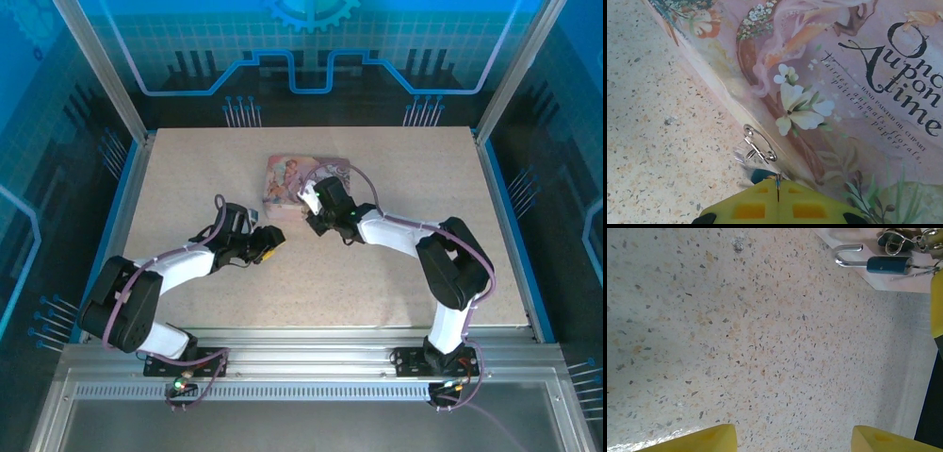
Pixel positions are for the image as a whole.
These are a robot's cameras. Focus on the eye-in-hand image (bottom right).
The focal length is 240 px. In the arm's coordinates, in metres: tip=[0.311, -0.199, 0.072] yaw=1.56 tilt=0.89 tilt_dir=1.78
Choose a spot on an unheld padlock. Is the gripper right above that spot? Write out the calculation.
Unheld padlock: at (888, 265)
Going straight down, the gripper lands at: (709, 390)
Offset right in the image ~ 0.105 m
Offset up in the image ~ 0.067 m
Image right, in the arm's axes = (cos(yaw), sin(yaw)) = (cos(1.56), sin(1.56)) = (0.011, 1.000)
Image up, in the arm's axes = (-sin(yaw), cos(yaw)) = (-1.000, 0.011)
Move = offset right * image right + offset up * image up = 0.105 * (0.011, 1.000) + 0.067 * (-1.000, 0.011) = (-0.066, 0.106) m
New position = tip + move = (0.311, -0.199) + (-0.066, 0.106) = (0.245, -0.093) m
Length of the move = sqrt((-0.066)**2 + 0.106**2) = 0.125 m
Lined up (within 0.02 m)? 0.125 >= 0.02, so no
